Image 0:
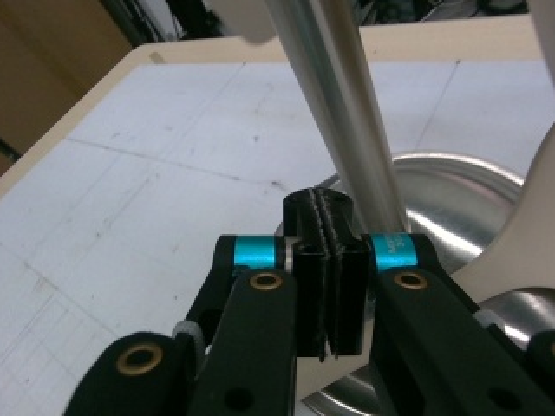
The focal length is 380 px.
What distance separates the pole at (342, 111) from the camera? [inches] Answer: 4.0 inches
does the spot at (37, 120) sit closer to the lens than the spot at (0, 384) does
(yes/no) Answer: no
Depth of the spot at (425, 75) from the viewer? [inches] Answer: 9.9 inches
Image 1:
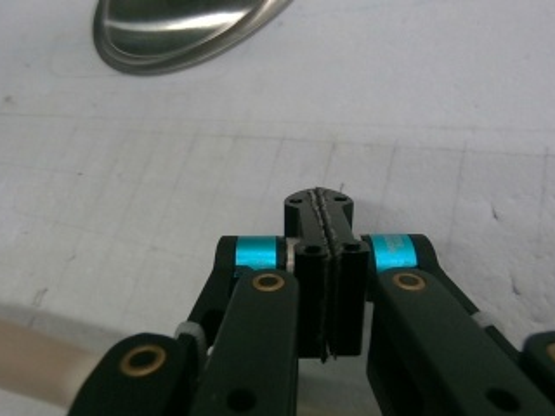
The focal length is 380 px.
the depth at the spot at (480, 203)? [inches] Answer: 3.9 inches
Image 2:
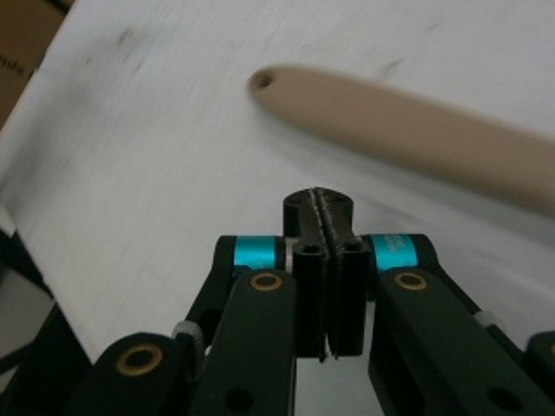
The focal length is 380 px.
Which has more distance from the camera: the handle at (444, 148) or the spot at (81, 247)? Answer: the spot at (81, 247)
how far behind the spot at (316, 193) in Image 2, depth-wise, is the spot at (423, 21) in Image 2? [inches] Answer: 1.1 inches
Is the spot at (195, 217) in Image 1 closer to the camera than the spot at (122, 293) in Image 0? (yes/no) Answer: yes
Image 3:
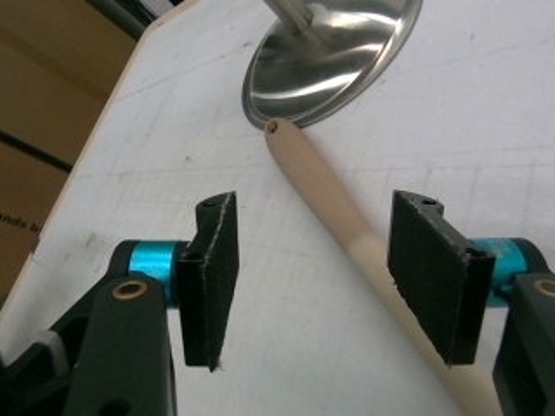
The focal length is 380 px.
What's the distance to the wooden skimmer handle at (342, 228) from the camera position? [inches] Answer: 6.9 inches
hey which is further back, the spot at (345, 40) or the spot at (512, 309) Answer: the spot at (345, 40)
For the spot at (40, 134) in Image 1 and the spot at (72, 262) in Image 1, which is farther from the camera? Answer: the spot at (40, 134) in Image 1
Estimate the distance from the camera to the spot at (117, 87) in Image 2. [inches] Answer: 10.4 inches
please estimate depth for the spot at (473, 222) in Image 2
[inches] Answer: 3.9 inches
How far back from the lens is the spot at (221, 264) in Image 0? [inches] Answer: 3.4 inches
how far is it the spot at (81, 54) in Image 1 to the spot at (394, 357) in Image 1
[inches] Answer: 8.9 inches
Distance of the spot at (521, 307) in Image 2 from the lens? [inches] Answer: 3.4 inches
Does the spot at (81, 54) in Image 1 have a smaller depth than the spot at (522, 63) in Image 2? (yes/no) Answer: no
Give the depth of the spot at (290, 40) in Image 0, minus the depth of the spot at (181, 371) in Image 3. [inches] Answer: -4.9 inches
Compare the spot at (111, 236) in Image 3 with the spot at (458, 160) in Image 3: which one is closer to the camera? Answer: the spot at (458, 160) in Image 3
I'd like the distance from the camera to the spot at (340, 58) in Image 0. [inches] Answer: 3.6 inches
